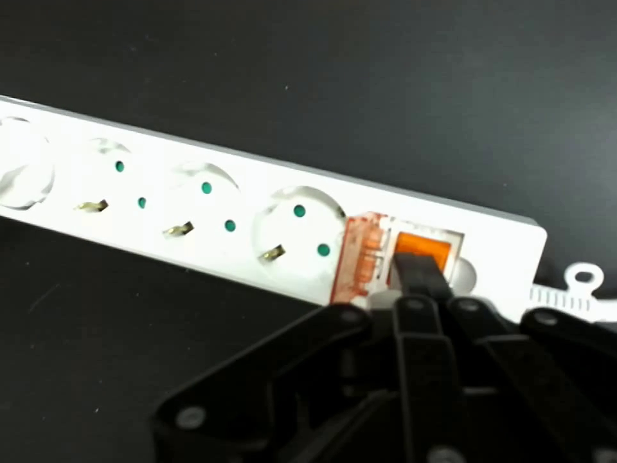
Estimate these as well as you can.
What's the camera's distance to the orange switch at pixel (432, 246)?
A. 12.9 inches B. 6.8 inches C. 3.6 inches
B. 6.8 inches
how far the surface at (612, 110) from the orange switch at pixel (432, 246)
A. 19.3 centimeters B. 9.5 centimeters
B. 9.5 centimeters
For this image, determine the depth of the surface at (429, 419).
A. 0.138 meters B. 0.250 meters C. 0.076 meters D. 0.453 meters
C. 0.076 meters
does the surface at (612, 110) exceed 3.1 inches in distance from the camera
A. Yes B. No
A. Yes
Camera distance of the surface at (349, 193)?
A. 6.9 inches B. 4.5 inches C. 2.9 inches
A. 6.9 inches
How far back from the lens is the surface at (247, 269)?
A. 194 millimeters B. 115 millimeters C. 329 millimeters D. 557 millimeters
A. 194 millimeters
